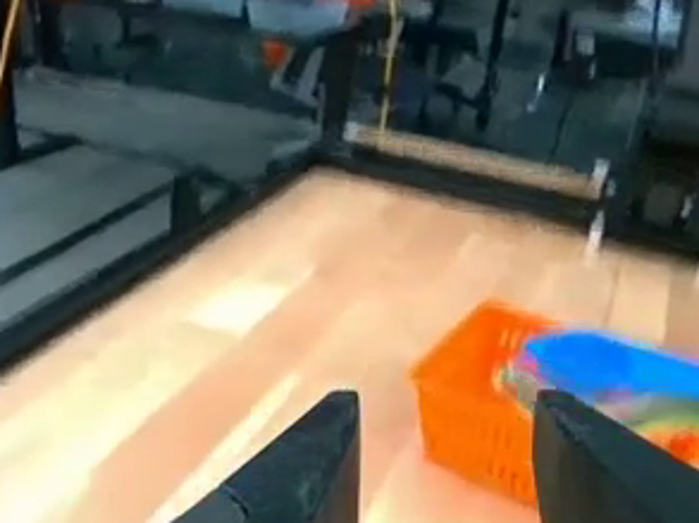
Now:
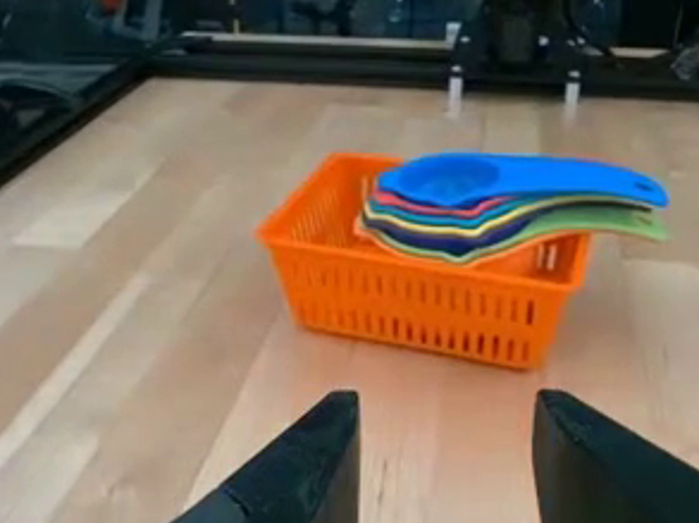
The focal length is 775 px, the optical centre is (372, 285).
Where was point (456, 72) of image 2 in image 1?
[598, 220]
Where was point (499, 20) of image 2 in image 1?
[648, 183]
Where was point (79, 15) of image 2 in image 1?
[237, 55]
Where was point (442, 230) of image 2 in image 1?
hidden
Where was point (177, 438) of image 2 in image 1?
out of view
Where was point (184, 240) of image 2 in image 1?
[333, 345]
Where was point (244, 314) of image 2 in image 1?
[379, 431]
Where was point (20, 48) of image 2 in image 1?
[183, 85]
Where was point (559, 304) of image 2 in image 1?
hidden
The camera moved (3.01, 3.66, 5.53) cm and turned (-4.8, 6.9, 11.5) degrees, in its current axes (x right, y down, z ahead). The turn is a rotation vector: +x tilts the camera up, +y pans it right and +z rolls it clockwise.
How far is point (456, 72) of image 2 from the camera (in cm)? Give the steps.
Match in image 1: (598, 220)
Lens distortion: small
With the camera's turn undone = (598, 220) rotated by (4.8, -6.9, -11.5) degrees = (479, 123)
Disparity in y = 123 − 72 = 51 px
Pixels from centre = 123 − 285 = -162 px
Depth = (focal length × move down − pixels from centre × move ahead) / disparity = (775 × 3.66 − (-162) × 5.53) / 51 = (2836.5 − (-895.86)) / 51 = 3732.36 / 51 = 73.2 cm
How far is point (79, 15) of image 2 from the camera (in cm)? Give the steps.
Match in image 1: (237, 55)
Lens distortion: small
With the camera's turn undone = (237, 55) rotated by (4.8, -6.9, -11.5) degrees = (80, 17)
Disparity in y = 17 − 15 = 2 px, too small to triangulate
Depth ≈ 346.1 cm
